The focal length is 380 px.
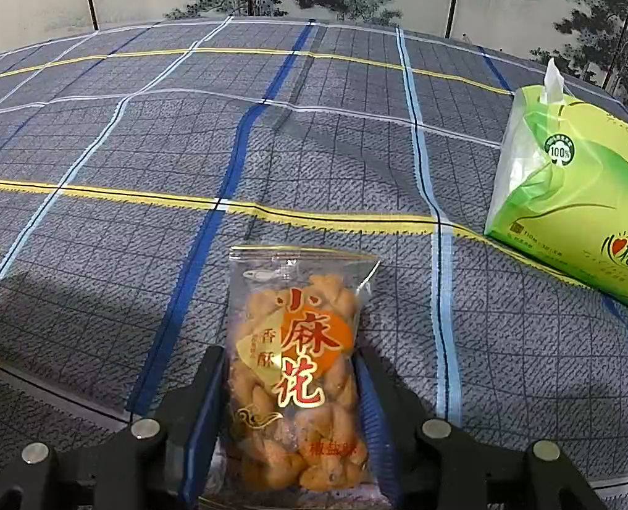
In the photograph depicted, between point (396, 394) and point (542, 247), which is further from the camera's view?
point (542, 247)

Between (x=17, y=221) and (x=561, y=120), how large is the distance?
28.6cm

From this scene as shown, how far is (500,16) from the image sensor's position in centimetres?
72.9

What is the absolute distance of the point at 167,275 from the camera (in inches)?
5.80

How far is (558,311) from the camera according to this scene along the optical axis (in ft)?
0.46

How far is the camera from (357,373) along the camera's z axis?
4.16 inches

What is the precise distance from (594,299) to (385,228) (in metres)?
0.11

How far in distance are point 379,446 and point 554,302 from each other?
0.364 ft

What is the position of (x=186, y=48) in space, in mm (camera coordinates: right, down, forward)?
(-125, -209, 326)

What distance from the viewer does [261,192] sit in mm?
182

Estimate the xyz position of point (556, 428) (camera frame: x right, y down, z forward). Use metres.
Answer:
(0.092, 0.064, 0.111)

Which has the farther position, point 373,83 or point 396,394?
point 373,83

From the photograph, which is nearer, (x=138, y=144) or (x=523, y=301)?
(x=523, y=301)

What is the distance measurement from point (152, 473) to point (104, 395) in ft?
0.21

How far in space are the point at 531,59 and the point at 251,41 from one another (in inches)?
33.22

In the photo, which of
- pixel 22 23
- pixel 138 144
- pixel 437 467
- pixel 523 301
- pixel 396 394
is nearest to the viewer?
pixel 437 467

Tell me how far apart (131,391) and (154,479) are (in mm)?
61

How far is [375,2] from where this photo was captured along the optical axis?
75.1cm

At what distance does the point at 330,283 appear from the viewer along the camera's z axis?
12.7 centimetres

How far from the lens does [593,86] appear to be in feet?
1.23

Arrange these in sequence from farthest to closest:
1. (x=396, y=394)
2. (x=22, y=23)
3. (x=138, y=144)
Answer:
(x=22, y=23) → (x=138, y=144) → (x=396, y=394)

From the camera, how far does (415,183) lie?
19.5cm

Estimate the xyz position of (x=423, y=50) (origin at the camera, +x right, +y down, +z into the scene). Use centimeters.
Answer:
(11.9, -21.5, 34.7)
